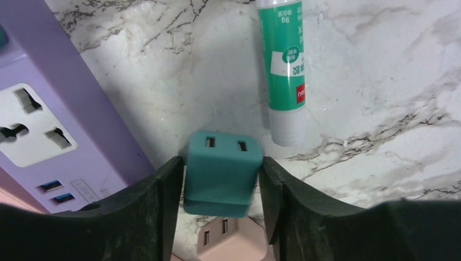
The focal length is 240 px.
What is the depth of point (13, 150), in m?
0.107
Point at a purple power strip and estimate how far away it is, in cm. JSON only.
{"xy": [101, 163], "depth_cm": 11.3}
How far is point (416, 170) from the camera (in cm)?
16.8
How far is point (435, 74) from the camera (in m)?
0.133
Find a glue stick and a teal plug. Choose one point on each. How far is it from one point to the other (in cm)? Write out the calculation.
Glue stick: pixel (279, 12), depth ≈ 9.6 cm
Teal plug: pixel (224, 155), depth ≈ 12.4 cm
Offset across the image ≈ 6.5 cm
Depth offset = 12.4 − 9.6 = 2.8 cm
Straight-line distance = √(offset across the image² + depth offset²) = √(6.5² + 2.8²) = 7.1 cm
